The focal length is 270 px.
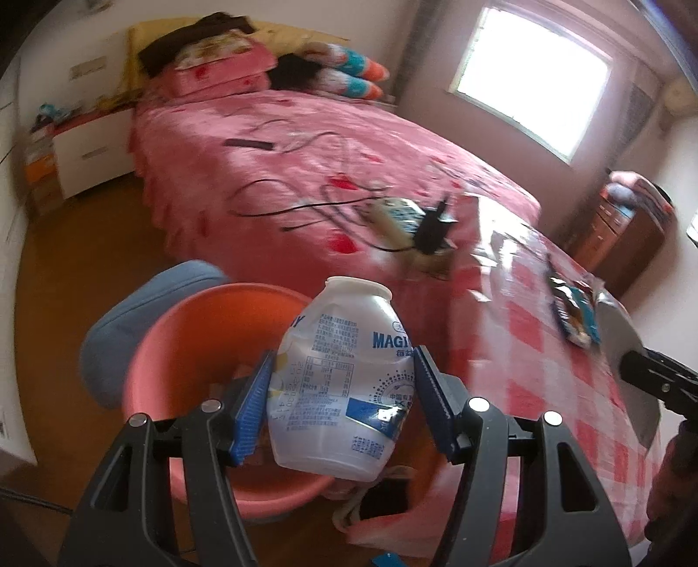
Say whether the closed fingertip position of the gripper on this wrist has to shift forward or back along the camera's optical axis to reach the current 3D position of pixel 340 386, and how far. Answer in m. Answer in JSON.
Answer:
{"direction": "back", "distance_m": 0.033}

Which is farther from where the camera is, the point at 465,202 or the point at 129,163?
the point at 129,163

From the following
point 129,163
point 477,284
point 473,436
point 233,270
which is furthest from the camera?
point 129,163

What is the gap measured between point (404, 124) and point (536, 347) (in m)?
1.694

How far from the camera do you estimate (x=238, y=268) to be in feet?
1.357

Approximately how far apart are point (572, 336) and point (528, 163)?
257.1 cm

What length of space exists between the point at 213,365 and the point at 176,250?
0.475m

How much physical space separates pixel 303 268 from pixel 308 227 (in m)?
0.075

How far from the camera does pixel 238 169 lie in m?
0.492

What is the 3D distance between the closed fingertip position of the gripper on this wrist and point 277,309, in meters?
0.168

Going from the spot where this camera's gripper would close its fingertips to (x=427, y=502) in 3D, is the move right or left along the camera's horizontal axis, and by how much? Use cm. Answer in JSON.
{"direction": "right", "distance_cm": 4.1}

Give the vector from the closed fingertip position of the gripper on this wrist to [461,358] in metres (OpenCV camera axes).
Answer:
(0.082, 0.017, 0.040)

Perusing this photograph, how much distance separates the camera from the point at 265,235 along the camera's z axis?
390 millimetres

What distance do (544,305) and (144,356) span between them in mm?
448

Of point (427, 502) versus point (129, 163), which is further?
point (129, 163)

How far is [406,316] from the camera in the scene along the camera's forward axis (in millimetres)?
325

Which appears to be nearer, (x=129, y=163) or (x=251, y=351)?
(x=251, y=351)

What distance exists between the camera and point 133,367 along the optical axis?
16.4 cm

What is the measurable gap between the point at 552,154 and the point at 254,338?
281.0 cm

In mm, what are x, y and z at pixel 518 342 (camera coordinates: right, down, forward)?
(169, 55, 217)

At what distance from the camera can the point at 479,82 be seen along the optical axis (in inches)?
75.47

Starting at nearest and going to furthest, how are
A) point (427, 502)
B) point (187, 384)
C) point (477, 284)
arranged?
point (427, 502) < point (477, 284) < point (187, 384)

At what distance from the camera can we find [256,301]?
27.3 centimetres

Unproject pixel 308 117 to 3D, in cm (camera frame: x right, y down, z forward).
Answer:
(-15.5, -70.3, 96.3)

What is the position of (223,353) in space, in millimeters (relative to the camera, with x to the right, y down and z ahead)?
(-153, 86, 303)

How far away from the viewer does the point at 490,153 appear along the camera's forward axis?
2.146 meters

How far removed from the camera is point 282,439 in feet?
0.271
